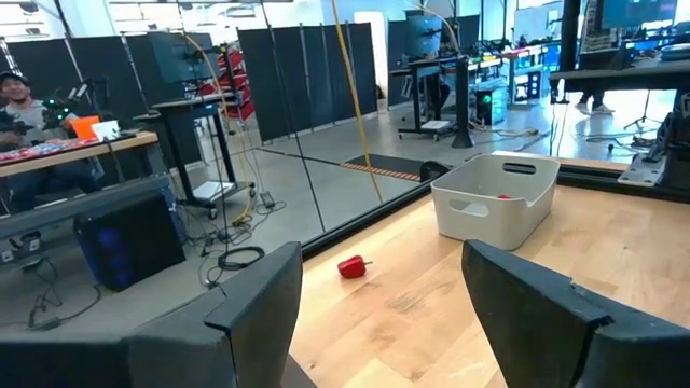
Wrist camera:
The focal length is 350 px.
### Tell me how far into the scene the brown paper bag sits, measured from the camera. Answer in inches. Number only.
Not in the image

